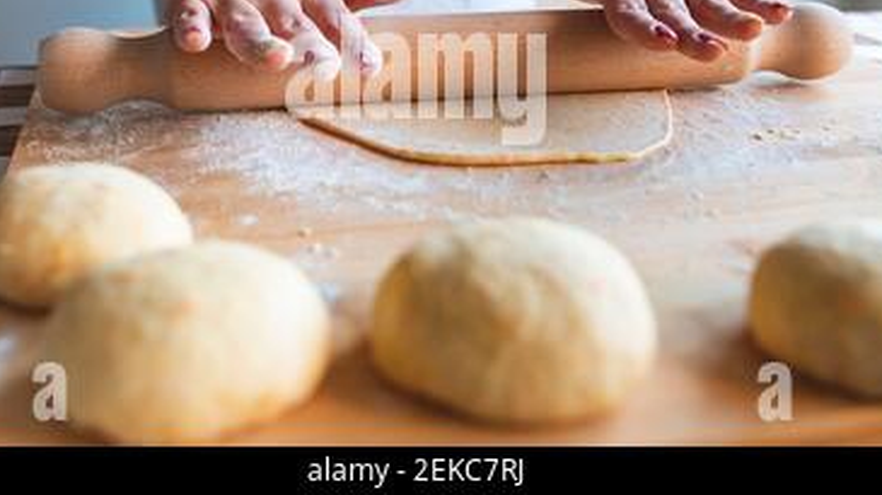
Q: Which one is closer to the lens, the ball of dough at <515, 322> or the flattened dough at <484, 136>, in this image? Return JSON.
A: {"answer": "ball of dough"}
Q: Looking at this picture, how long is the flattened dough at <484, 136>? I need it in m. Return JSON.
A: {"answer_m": 0.189}
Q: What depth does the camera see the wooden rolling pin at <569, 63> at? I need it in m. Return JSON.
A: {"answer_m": 0.919}
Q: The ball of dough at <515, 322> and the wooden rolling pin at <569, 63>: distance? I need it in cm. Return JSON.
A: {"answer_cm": 32.1}
